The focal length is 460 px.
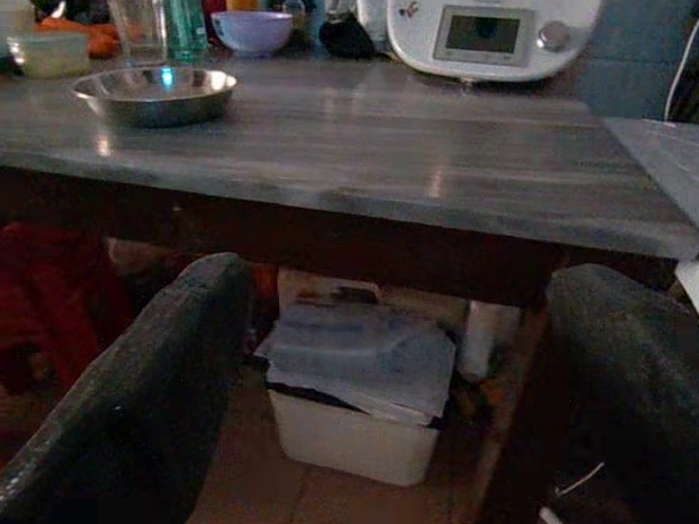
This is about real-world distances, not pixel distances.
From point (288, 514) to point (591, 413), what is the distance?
2.968 ft

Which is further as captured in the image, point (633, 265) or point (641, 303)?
point (633, 265)

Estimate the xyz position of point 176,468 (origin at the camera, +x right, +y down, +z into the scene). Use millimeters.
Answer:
(-25, 30, 67)

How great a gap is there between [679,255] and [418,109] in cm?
32.2

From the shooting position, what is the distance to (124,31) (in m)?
0.649

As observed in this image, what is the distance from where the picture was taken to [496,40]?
0.612 meters

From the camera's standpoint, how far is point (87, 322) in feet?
2.512

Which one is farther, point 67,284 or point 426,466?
point 426,466

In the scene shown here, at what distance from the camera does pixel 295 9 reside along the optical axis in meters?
0.851

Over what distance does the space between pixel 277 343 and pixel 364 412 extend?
20.1 cm

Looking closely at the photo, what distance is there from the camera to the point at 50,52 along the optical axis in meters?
0.595

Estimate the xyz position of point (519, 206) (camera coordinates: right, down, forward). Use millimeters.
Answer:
(115, -37, 310)

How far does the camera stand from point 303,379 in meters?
0.813

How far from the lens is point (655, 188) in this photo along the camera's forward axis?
345 millimetres

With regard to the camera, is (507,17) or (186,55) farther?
(186,55)

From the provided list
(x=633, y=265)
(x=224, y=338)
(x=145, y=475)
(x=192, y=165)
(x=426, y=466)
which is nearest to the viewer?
(x=145, y=475)

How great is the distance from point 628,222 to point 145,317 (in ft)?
1.013

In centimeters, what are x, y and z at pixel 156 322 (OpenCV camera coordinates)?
(-2.9, 0.9, 7.0)

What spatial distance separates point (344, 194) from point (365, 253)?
57mm

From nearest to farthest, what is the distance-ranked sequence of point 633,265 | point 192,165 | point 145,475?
point 145,475
point 633,265
point 192,165

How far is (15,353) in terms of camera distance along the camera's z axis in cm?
101.4

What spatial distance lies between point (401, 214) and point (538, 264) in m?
0.106

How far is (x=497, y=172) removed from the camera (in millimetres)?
362
